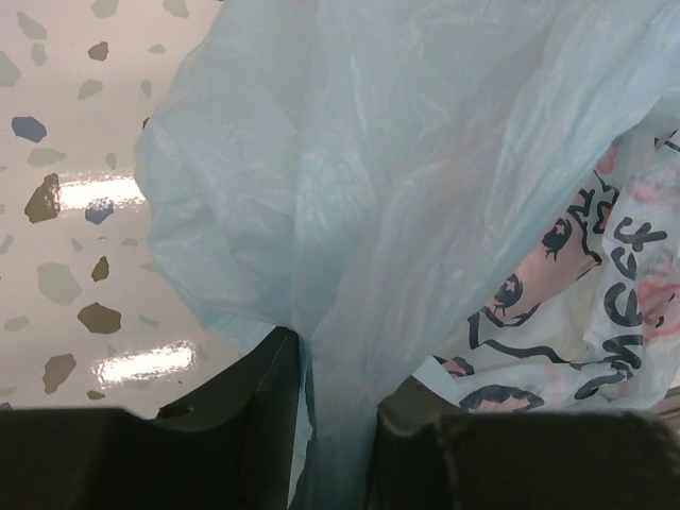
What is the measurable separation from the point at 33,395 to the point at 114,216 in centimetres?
10.1

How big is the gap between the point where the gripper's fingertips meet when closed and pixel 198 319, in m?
0.106

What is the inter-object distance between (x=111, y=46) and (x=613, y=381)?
33.1 centimetres

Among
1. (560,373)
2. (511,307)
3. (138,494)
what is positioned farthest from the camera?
(511,307)

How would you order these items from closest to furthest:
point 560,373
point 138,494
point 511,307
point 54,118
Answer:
point 138,494
point 54,118
point 560,373
point 511,307

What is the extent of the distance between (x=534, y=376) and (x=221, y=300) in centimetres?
18.4

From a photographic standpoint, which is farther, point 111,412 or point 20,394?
point 20,394

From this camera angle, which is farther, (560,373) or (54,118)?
(560,373)

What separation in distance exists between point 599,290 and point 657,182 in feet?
0.228

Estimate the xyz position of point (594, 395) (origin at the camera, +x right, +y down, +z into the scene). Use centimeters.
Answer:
(14.2, 7.9, 23.5)

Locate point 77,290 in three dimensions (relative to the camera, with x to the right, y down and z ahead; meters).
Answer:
(-0.140, 0.017, 0.213)

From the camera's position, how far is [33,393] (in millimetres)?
211

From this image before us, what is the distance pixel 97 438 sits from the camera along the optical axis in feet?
0.105

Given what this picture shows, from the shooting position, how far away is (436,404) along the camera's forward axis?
71mm

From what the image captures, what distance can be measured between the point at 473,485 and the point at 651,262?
0.873ft

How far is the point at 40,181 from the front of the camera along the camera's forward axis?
0.208 meters

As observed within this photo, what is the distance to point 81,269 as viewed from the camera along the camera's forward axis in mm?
213

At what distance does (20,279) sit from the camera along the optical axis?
208mm

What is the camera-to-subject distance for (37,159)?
208 millimetres

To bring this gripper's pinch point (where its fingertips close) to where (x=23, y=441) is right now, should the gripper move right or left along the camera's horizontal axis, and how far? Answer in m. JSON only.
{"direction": "left", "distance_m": 0.017}

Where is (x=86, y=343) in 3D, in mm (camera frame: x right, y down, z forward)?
(-137, 45, 215)

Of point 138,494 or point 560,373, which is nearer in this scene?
point 138,494

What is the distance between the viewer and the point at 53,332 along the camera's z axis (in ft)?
0.695

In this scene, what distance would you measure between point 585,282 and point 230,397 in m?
0.241

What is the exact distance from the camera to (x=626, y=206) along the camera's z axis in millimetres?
235

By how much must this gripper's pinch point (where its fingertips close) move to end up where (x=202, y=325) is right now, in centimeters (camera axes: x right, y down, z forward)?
(-7.1, 1.2, 7.7)

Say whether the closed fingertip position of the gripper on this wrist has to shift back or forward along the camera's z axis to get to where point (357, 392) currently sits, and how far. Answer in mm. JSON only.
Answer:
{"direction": "back", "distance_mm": 65}
